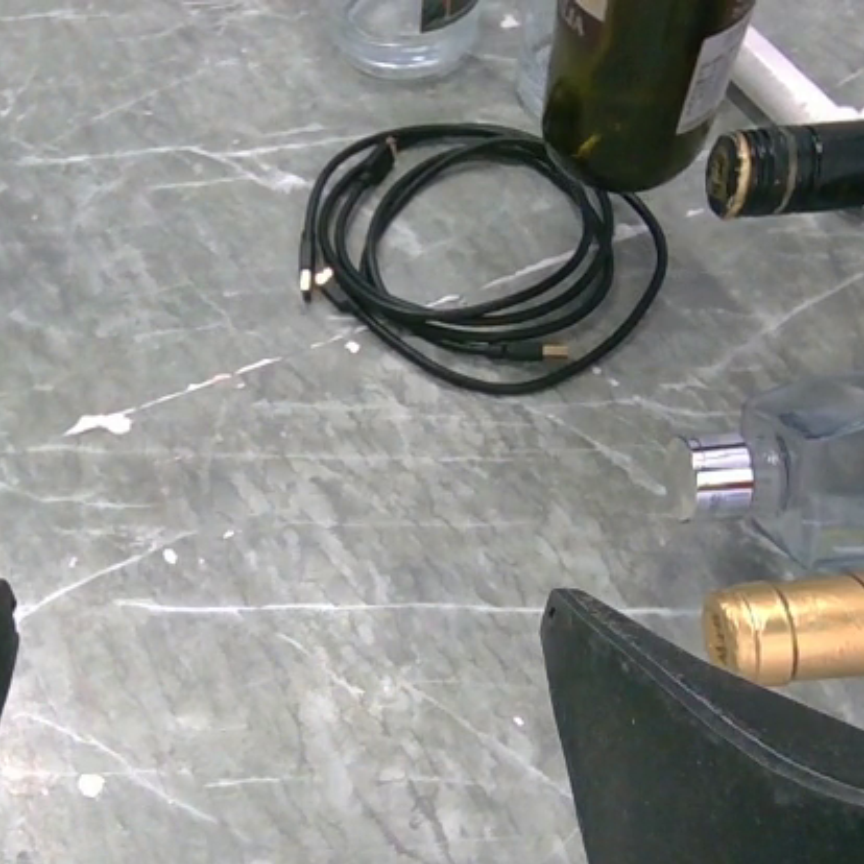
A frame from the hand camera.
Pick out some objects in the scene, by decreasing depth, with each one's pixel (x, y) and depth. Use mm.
1. coiled black cable: [522, 326]; 459 mm
2. dark green bottle: [637, 88]; 365 mm

